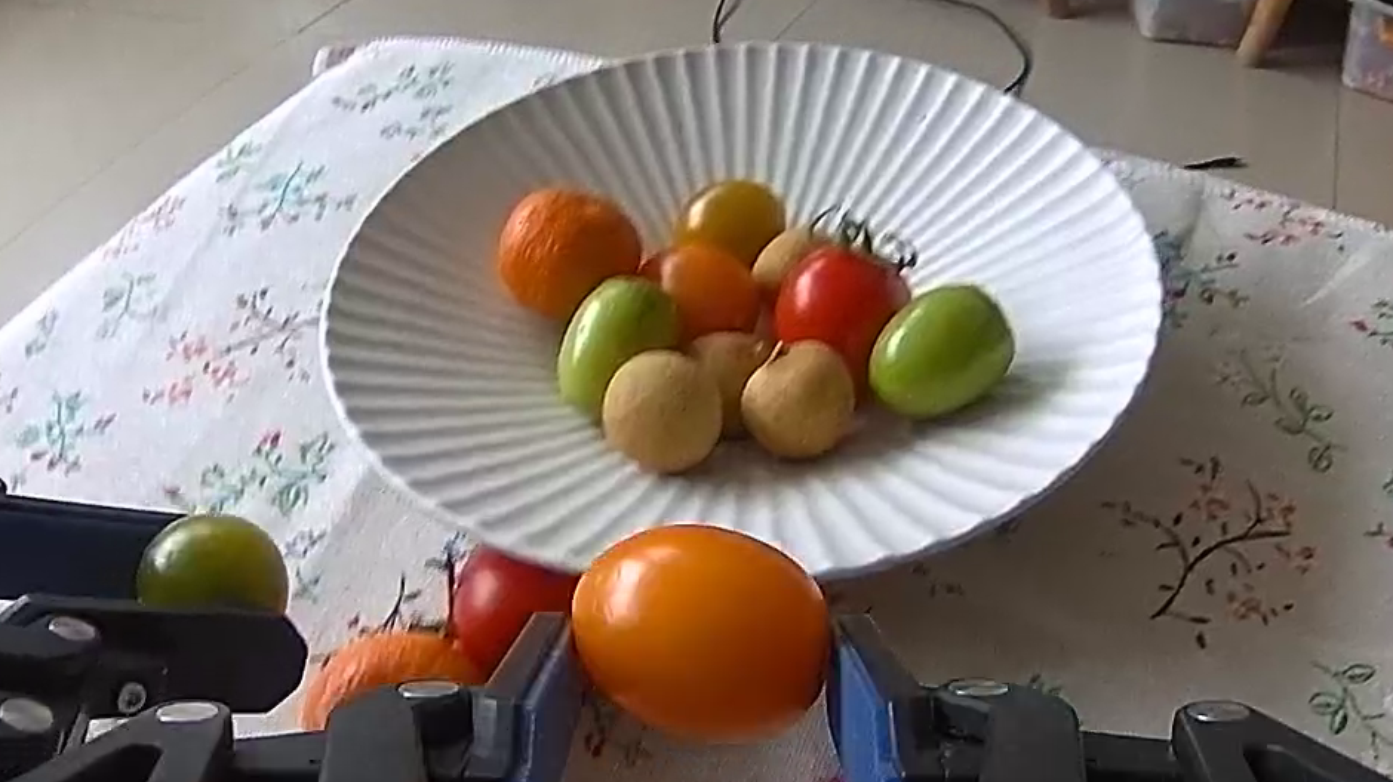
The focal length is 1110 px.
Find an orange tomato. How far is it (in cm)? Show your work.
Pixel: (701, 633)
Opposite edges: (569, 632), (832, 632)
Apparent size = 832 - 569 = 263 px
Real size ≈ 3.4 cm
Depth = focal length × real size / apparent size = 1110 × 3.4 / 263 = 14.3 cm
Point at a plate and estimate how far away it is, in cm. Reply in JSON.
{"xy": [473, 328], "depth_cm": 27.9}
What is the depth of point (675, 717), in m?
0.133
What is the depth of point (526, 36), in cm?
116.4
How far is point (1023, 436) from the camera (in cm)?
22.5
